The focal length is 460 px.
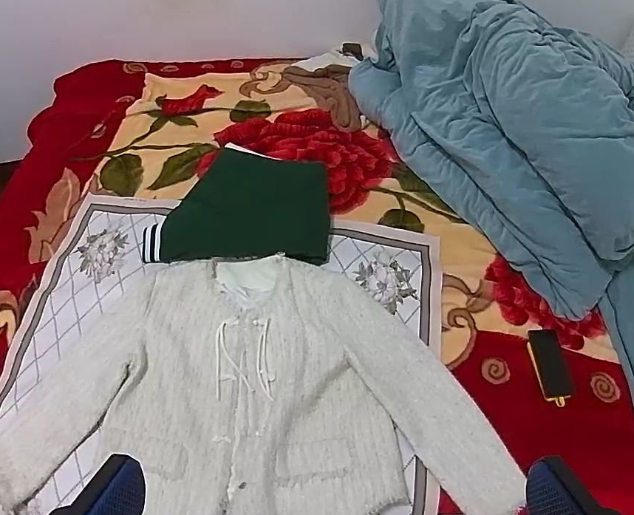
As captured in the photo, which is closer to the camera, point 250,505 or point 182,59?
point 250,505

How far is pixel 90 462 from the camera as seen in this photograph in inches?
25.78

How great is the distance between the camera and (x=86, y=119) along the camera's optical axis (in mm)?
1257

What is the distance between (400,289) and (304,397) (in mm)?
315

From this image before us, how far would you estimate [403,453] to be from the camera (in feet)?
2.336

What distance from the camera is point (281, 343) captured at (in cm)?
82.2

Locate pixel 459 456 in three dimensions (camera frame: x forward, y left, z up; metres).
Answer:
(0.699, -0.247, -0.339)

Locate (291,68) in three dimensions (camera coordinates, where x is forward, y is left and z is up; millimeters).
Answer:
(1443, 90, 644)

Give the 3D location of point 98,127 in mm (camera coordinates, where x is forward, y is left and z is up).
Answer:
(1239, 663, 418)

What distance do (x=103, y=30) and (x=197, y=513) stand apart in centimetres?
154.0

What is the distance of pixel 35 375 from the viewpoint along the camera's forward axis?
746 millimetres

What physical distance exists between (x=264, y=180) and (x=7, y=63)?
4.295ft

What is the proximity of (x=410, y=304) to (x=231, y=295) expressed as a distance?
36.0 cm

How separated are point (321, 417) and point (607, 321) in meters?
0.711

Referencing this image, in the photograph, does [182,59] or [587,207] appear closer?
[587,207]

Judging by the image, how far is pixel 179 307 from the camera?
861mm

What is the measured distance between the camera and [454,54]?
108.6 centimetres

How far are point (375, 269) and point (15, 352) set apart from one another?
786 millimetres

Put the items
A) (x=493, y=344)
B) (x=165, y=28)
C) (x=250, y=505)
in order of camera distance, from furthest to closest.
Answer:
(x=165, y=28) → (x=493, y=344) → (x=250, y=505)

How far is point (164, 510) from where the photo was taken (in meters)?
0.602

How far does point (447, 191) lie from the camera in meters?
1.066

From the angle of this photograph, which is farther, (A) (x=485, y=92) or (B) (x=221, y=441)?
(A) (x=485, y=92)

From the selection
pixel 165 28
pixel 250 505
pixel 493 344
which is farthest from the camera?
pixel 165 28
